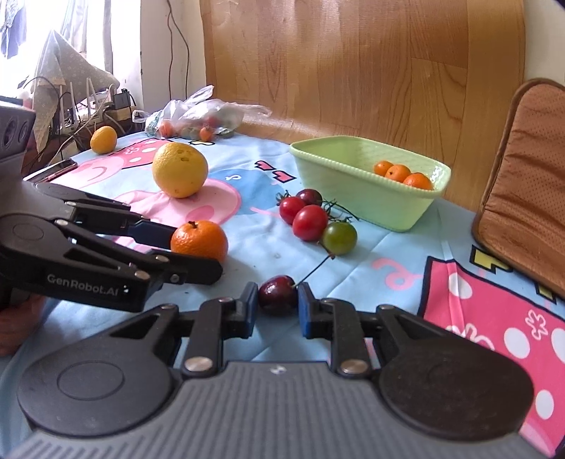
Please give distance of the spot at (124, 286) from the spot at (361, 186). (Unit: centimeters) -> 20.8 centimeters
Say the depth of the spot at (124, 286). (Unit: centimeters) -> 10.1 centimeters
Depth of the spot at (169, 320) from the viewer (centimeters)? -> 7.9 centimeters
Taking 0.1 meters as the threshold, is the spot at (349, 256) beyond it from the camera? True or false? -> True
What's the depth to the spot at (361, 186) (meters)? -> 0.234 meters
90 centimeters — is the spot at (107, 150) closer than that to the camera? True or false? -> True
